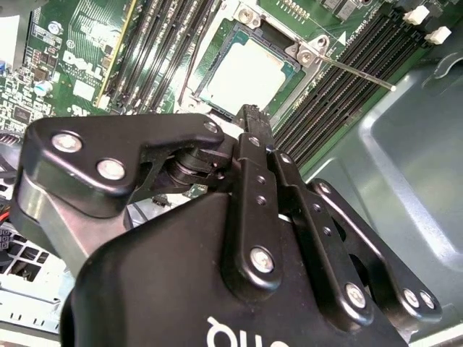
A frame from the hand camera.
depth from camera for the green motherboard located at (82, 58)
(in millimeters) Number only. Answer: 192
